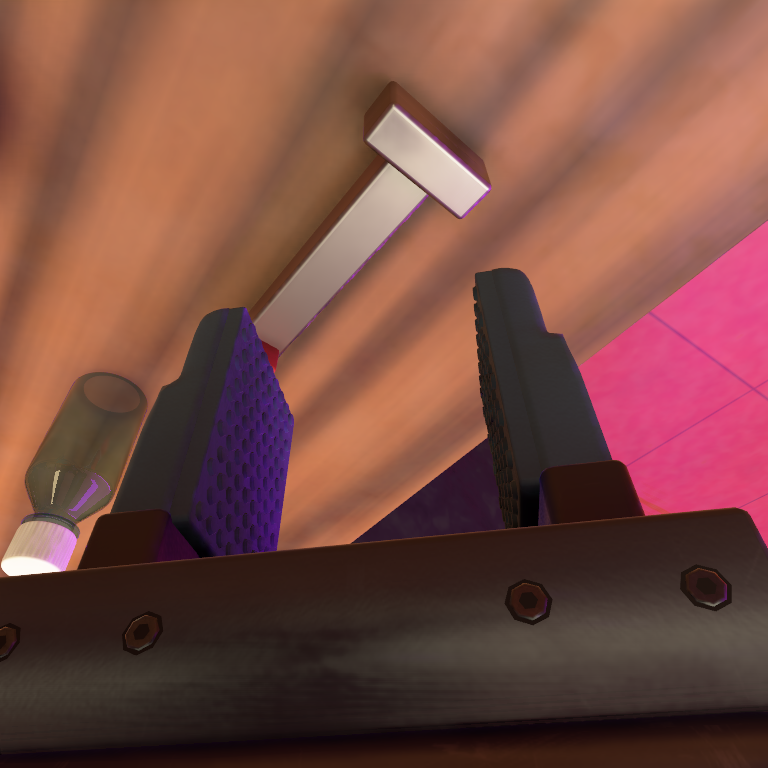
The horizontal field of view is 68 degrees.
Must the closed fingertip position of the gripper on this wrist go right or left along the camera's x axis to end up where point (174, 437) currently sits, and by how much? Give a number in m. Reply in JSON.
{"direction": "left", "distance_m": 0.032}

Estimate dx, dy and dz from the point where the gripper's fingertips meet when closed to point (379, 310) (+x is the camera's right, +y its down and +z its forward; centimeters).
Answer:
(0.0, -2.6, 12.0)

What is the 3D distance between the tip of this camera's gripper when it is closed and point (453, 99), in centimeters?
10.8

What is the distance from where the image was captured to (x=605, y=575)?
0.198 feet

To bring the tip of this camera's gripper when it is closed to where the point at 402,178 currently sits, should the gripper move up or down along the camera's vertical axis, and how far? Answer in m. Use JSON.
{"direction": "up", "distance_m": 0.063}

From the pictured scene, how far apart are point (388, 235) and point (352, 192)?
0.065ft

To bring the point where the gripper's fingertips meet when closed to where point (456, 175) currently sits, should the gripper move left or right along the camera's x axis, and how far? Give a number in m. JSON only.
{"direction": "right", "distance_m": 0.026}

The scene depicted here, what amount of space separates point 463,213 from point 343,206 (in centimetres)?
4.3

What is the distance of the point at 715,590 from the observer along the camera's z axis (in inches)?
2.25

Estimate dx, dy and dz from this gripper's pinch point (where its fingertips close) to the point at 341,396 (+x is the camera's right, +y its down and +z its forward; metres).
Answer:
(-0.019, 0.013, 0.158)

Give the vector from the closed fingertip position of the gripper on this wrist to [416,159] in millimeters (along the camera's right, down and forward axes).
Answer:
(13, -65, 50)

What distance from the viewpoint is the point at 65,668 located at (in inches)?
2.49

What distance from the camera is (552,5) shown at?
17.1 centimetres

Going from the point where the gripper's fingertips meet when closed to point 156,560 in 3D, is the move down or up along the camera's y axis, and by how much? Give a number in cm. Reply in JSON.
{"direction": "down", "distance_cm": 3.1}

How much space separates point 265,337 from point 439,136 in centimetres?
10.9

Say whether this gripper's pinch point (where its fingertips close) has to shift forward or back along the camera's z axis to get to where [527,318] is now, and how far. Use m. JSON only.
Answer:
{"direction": "back", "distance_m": 0.030}

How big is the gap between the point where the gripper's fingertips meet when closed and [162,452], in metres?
0.054

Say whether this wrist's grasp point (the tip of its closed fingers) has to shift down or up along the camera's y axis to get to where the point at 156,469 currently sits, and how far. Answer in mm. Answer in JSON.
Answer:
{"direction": "down", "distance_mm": 20}

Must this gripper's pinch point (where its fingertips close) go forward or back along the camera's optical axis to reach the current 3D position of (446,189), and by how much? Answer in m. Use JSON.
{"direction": "forward", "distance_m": 0.057}

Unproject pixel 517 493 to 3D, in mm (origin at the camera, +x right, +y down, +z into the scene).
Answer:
(19, 16, 83)
